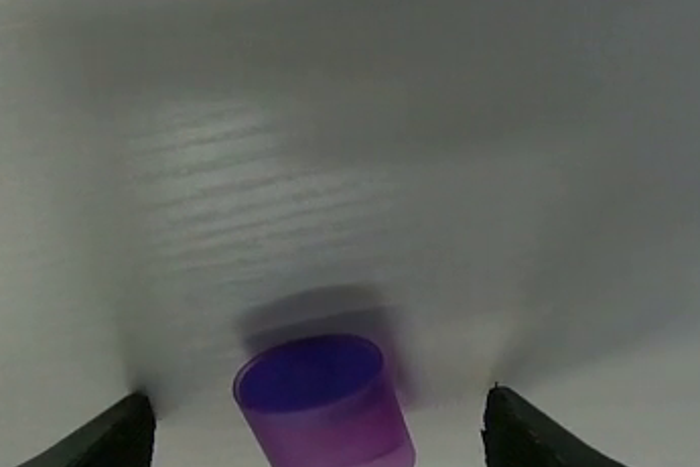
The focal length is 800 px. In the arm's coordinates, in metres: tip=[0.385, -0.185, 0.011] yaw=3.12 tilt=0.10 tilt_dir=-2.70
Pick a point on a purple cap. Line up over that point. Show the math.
Purple cap: pixel (315, 398)
Going straight down, the gripper lands at: (310, 402)
Error right in the picture ≈ 0.001 m
Error up in the picture ≈ 0.015 m
Picture right, in the arm's axes = (cos(yaw), sin(yaw)) = (cos(3.12), sin(3.12)) = (-1.000, 0.022)
Picture up, in the arm's axes = (-sin(yaw), cos(yaw)) = (-0.022, -1.000)
Move = error right × picture right + error up × picture up = 0.001 × (-1.000, 0.022) + 0.015 × (-0.022, -1.000) = (-0.001, -0.015) m
Goal = tip + move = (0.385, -0.185) + (-0.001, -0.015) = (0.384, -0.200) m
Distance to move = √((-0.001)² + (-0.015)²) = 0.015 m
Lined up before the move (within 0.02 m)? 0.015 < 0.02, so yes
